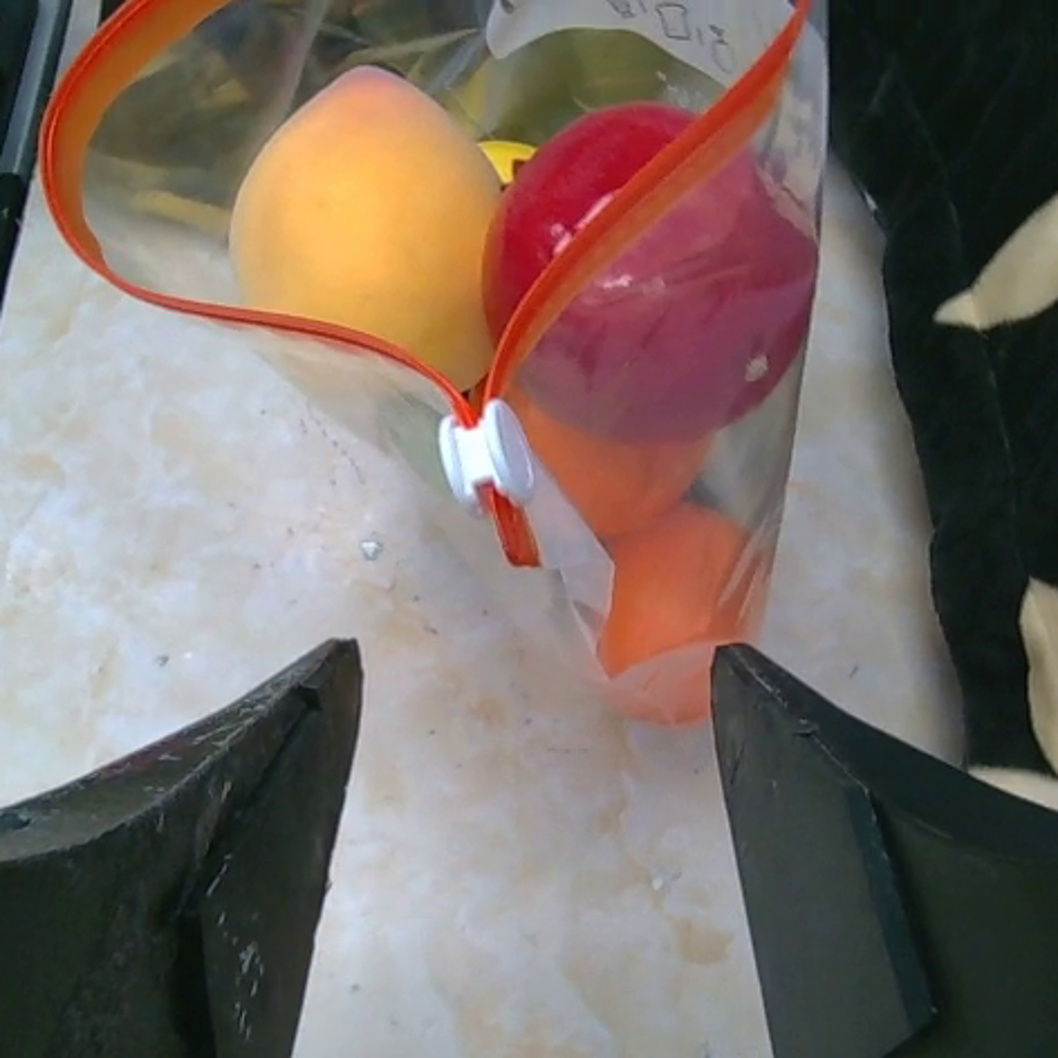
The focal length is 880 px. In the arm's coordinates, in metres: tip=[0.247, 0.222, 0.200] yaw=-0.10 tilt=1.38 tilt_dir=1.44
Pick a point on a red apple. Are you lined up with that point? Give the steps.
Red apple: pixel (680, 337)
Going straight down, the gripper lands at: (459, 855)
Gap right in the picture ≈ 0.024 m
Gap up in the picture ≈ 0.061 m
Picture right, in the arm's axes = (cos(yaw), sin(yaw)) = (cos(-0.10), sin(-0.10)) = (0.995, -0.100)
Picture up, in the arm's axes = (-sin(yaw), cos(yaw)) = (0.100, 0.995)
Move = gap right * picture right + gap up * picture up = 0.024 * (0.995, -0.100) + 0.061 * (0.100, 0.995) = (0.030, 0.058) m
New position = tip + move = (0.247, 0.222) + (0.030, 0.058) = (0.277, 0.280) m
Distance to move = sqrt(0.030^2 + 0.058^2) = 0.065 m
Lined up (within 0.02 m)? 0.065 >= 0.02, so no
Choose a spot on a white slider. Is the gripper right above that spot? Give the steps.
White slider: pixel (492, 453)
Going straight down, the gripper lands at: (459, 855)
Gap right in the picture ≈ -0.012 m, after correcting for the viewing angle (in raw pixels, the point is right of the landing spot)
Gap up in the picture ≈ 0.019 m
Picture right, in the arm's axes = (cos(yaw), sin(yaw)) = (cos(-0.10), sin(-0.10)) = (0.995, -0.100)
Picture up, in the arm's axes = (-sin(yaw), cos(yaw)) = (0.100, 0.995)
Move = gap right * picture right + gap up * picture up = -0.012 * (0.995, -0.100) + 0.019 * (0.100, 0.995) = (-0.010, 0.020) m
New position = tip + move = (0.247, 0.222) + (-0.010, 0.020) = (0.237, 0.242) m
Distance to move = sqrt((-0.010)^2 + 0.020^2) = 0.022 m
Lined up (within 0.02 m)? 0.022 >= 0.02, so no
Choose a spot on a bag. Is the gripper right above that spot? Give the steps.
Bag: pixel (509, 229)
Going straight down, the gripper lands at: (459, 855)
Gap right in the picture ≈ -0.008 m, after correcting for the viewing angle (in raw pixels, the point is right of the landing spot)
Gap up in the picture ≈ 0.100 m
Picture right, in the arm's axes = (cos(yaw), sin(yaw)) = (cos(-0.10), sin(-0.10)) = (0.995, -0.100)
Picture up, in the arm's axes = (-sin(yaw), cos(yaw)) = (0.100, 0.995)
Move = gap right * picture right + gap up * picture up = -0.008 * (0.995, -0.100) + 0.100 * (0.100, 0.995) = (0.002, 0.100) m
New position = tip + move = (0.247, 0.222) + (0.002, 0.100) = (0.249, 0.322) m
Distance to move = sqrt(0.002^2 + 0.100^2) = 0.100 m
Lined up (within 0.02 m)? 0.100 >= 0.02, so no
